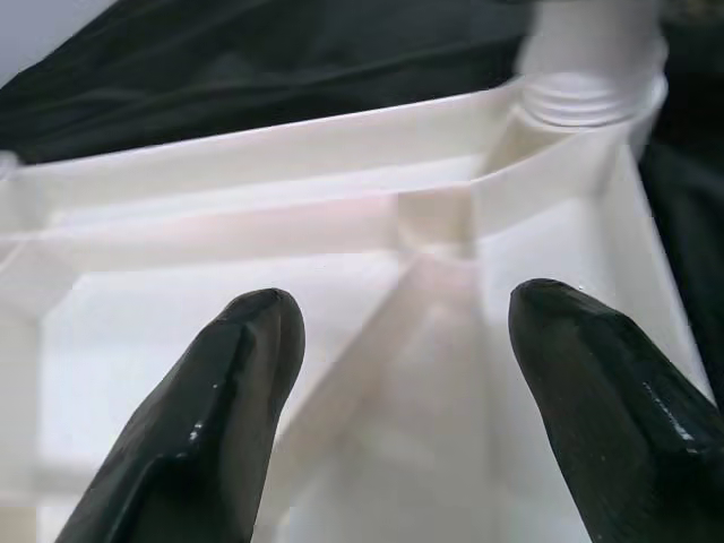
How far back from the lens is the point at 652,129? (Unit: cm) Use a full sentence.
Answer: From the lens, the point at 652,129 is about 16.2 centimetres away.
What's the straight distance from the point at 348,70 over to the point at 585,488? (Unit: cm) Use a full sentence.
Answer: As the crow flies, the point at 348,70 to the point at 585,488 is 21.5 centimetres.
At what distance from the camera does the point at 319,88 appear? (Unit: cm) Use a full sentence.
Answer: The image puts the point at 319,88 at a depth of 23.1 centimetres.
